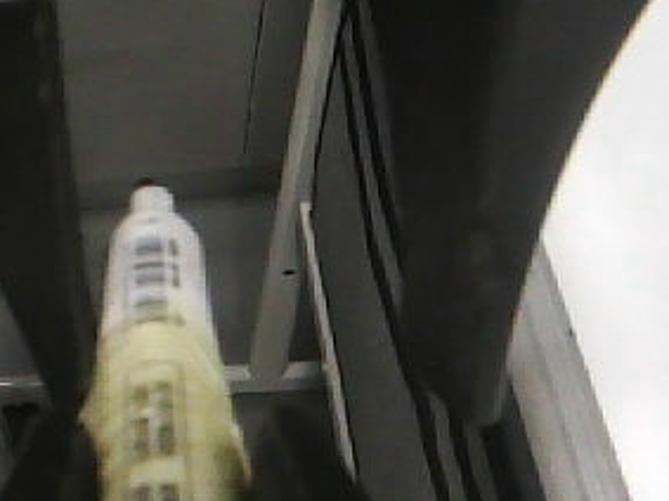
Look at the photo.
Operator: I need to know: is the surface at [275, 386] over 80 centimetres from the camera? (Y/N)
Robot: Y.
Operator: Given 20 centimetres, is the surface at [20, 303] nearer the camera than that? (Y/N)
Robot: Y.
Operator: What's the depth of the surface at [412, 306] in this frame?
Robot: 18.1 centimetres.
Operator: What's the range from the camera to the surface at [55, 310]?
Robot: 13.0 centimetres.
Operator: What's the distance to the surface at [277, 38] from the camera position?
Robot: 119.8 centimetres.
